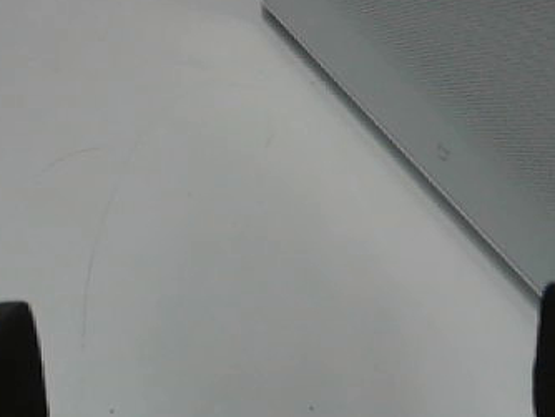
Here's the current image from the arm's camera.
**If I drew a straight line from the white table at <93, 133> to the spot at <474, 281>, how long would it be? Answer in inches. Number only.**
8.8

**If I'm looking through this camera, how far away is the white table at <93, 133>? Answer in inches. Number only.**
18.3

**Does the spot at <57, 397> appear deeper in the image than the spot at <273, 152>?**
No

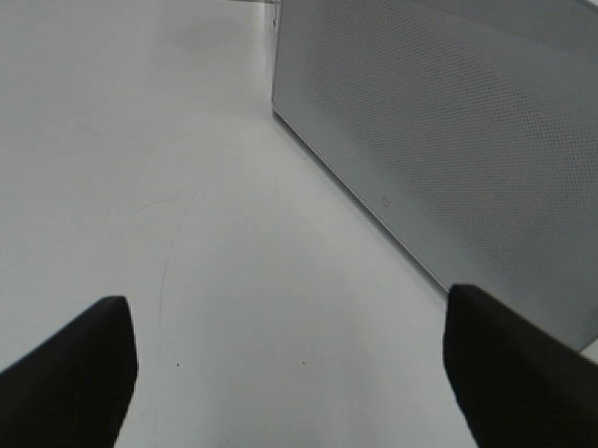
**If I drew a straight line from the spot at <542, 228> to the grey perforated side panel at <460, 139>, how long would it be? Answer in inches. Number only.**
2.8

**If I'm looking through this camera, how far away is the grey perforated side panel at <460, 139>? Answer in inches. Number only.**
12.9

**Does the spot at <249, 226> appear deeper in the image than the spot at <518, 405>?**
Yes

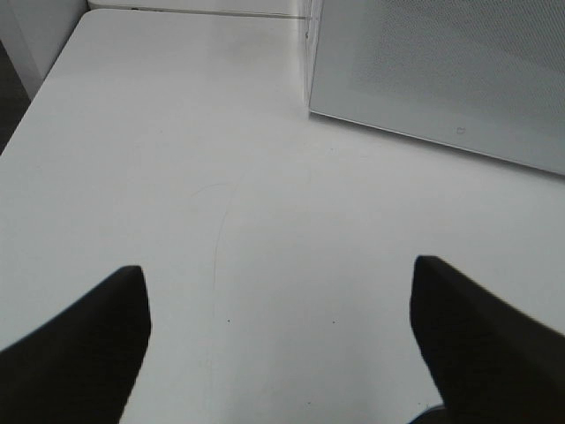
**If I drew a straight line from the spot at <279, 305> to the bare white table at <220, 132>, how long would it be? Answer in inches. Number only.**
9.4

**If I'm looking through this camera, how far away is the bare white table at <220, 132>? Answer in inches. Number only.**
20.7

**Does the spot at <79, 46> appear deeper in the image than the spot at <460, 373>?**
Yes

